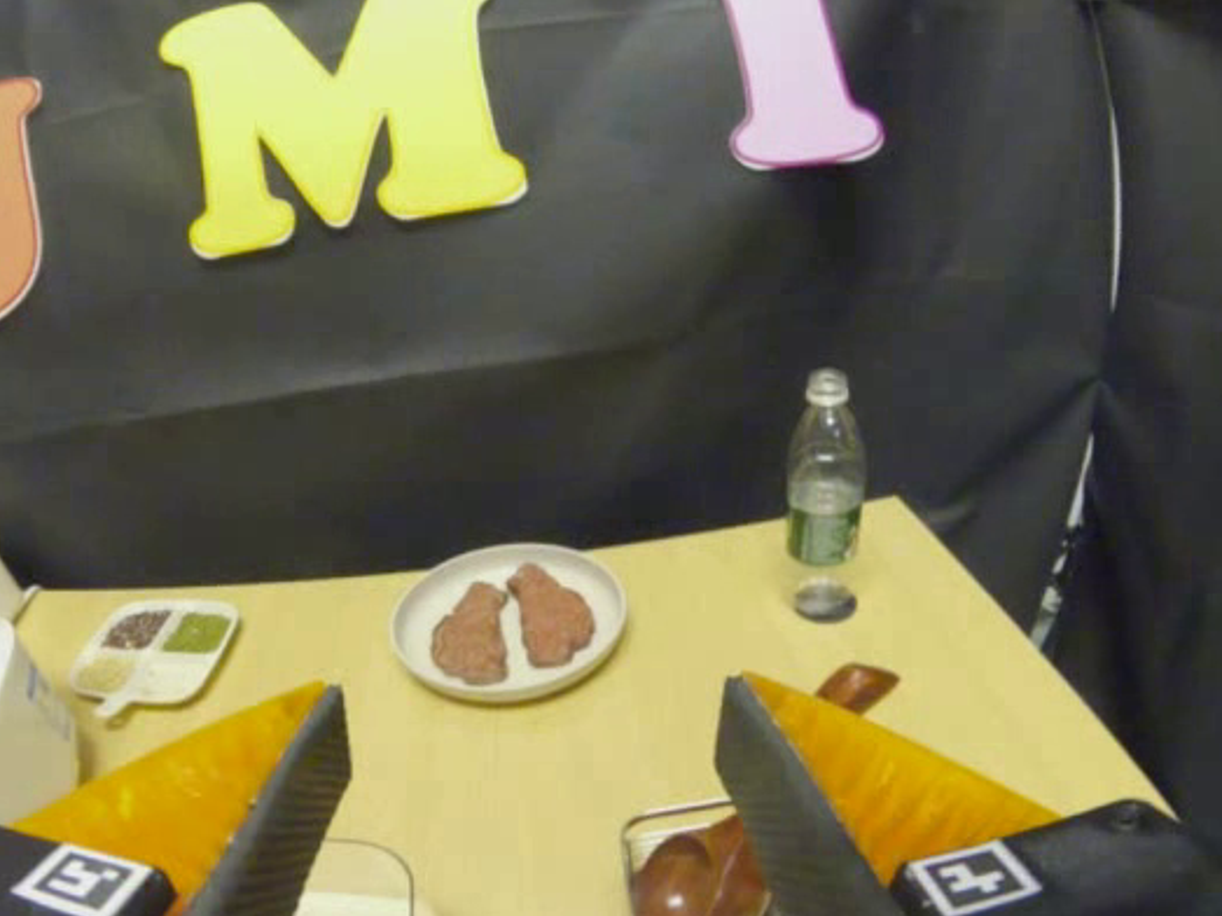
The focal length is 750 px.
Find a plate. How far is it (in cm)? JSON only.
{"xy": [482, 566], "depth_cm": 71.7}
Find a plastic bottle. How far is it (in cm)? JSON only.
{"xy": [825, 449], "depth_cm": 54.5}
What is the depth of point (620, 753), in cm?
48.5
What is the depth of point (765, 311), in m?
0.80
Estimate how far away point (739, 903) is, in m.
0.27
